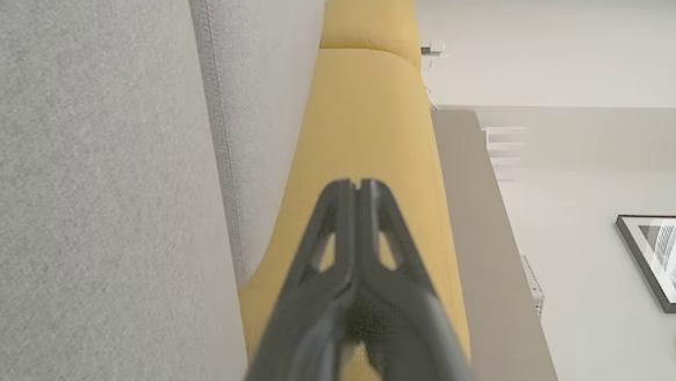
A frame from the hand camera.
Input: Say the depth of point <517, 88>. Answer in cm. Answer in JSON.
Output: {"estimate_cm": 220.3}
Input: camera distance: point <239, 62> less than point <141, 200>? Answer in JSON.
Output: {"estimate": false}
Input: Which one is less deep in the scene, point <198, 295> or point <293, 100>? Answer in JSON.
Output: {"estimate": "point <198, 295>"}
